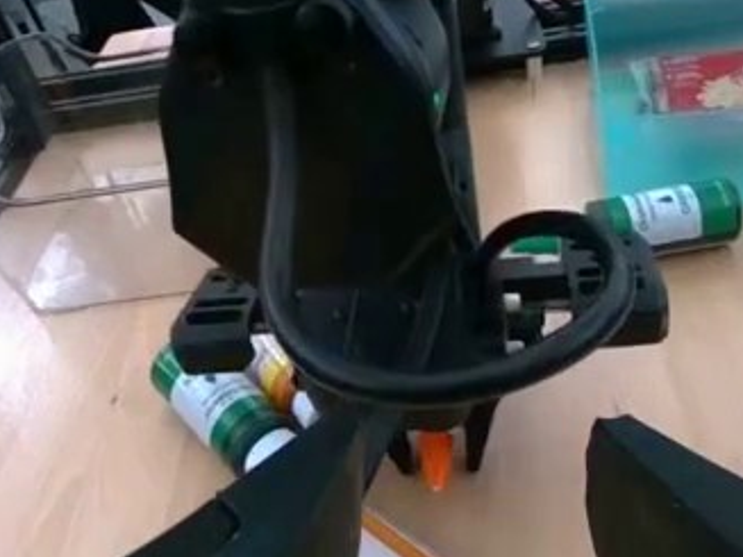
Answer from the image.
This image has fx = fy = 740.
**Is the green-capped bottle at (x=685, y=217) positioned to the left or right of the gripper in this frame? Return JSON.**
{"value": "right"}

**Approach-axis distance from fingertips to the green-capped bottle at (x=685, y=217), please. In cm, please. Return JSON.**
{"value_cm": 27.9}

